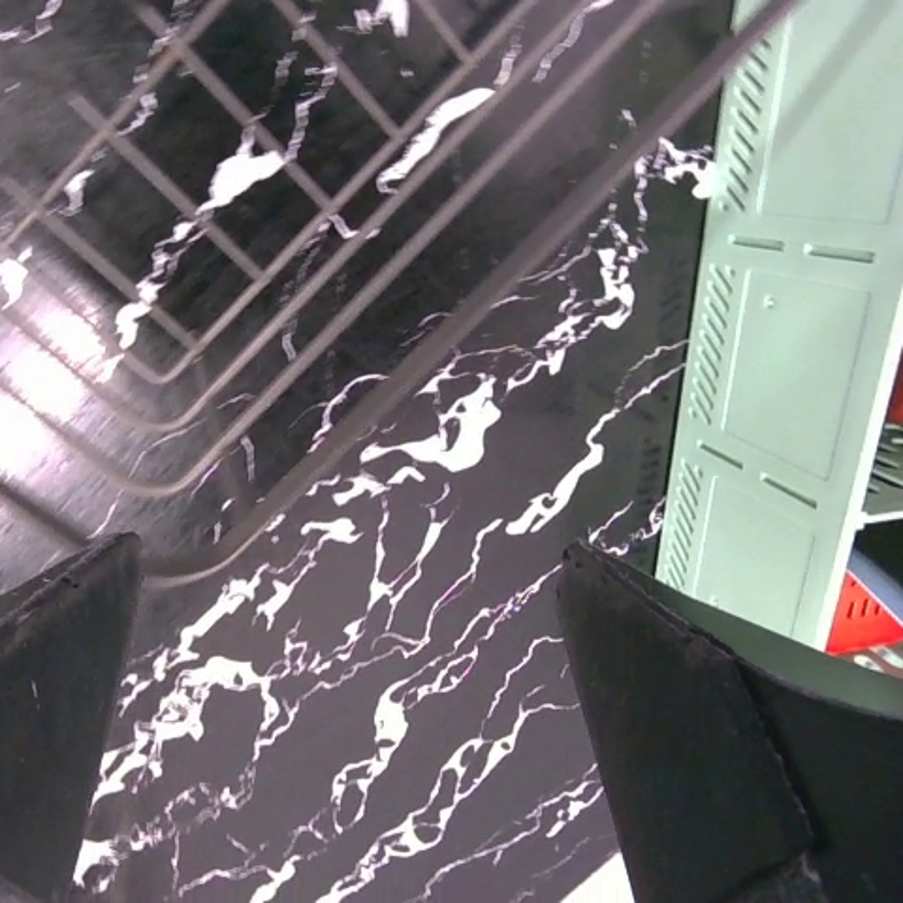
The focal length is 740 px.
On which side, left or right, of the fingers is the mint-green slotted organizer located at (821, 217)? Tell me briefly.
For the mint-green slotted organizer, it's right.
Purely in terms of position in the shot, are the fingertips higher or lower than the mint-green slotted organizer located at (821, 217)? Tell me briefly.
The fingertips are lower in the shot.
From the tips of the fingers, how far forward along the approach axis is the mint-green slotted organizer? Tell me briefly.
Roughly 12.4 cm.
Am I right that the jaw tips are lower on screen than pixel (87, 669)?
No.
